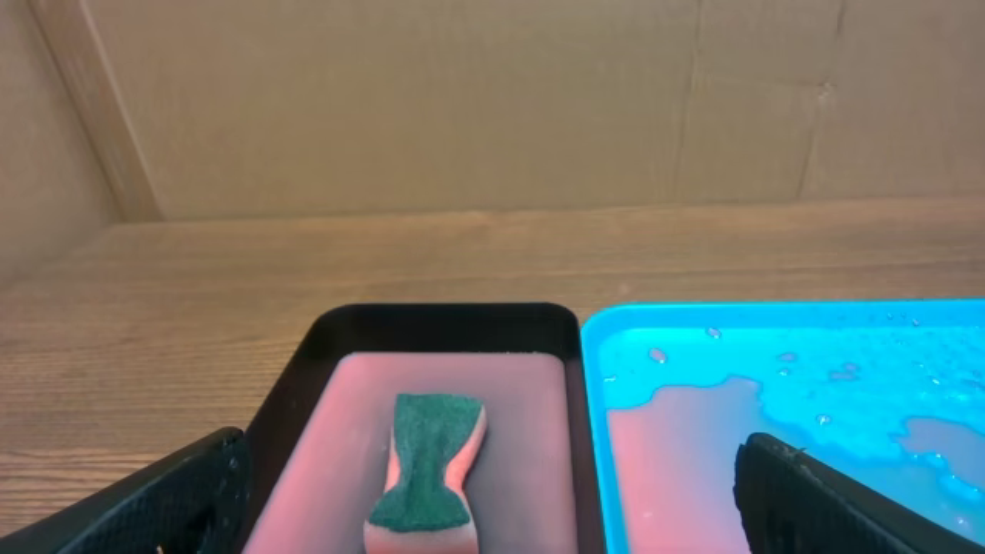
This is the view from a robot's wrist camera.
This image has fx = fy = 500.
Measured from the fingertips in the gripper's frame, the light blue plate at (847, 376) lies 9.4 inches to the right, 5.3 inches down and 7.9 inches forward.
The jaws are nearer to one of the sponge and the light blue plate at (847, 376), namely the sponge.
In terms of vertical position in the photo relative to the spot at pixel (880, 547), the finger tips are further up.
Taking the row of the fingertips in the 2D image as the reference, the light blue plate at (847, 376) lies above it.
